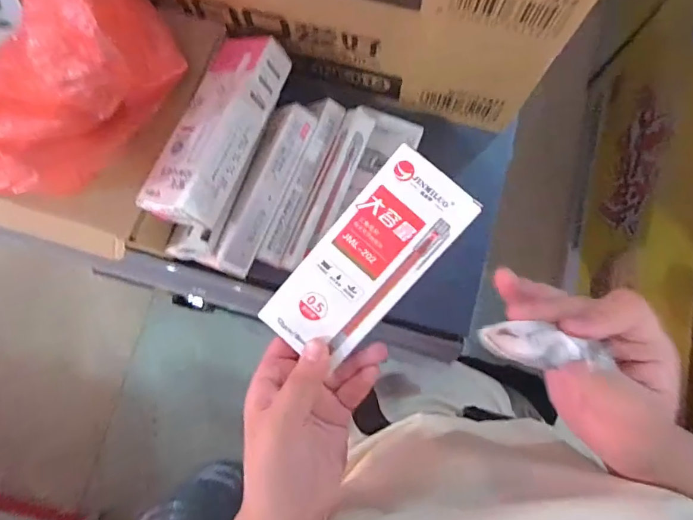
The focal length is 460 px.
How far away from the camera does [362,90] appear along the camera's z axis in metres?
0.423

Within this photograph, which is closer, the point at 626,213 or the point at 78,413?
the point at 626,213

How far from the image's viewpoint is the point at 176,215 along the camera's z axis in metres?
0.318

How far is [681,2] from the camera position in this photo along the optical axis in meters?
1.039

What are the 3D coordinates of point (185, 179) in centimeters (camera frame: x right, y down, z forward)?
(-11.3, -5.7, 32.1)

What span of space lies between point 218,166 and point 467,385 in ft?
1.077

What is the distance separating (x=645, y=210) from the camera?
39.92 inches

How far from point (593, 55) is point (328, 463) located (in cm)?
164.3

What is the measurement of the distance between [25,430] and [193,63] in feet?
5.619

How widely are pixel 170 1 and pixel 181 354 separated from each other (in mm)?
1234

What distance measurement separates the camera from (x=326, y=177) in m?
0.382

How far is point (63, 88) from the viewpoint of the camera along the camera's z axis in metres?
0.291

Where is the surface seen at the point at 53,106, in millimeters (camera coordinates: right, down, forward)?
(-188, -100, 291)

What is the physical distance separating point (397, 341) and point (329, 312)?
0.158 meters

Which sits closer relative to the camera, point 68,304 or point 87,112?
point 87,112

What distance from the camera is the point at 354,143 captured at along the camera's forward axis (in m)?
0.380

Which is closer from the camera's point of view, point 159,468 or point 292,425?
point 292,425

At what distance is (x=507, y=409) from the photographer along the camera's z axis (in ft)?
1.502

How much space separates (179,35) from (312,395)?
301 mm

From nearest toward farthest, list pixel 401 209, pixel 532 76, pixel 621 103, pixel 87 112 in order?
pixel 401 209 → pixel 87 112 → pixel 532 76 → pixel 621 103

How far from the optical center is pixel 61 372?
1682 mm

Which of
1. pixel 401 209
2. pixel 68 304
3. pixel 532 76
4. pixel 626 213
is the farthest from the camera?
pixel 68 304

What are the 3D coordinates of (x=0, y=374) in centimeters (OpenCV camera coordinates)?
(-112.4, 36.3, 156.9)
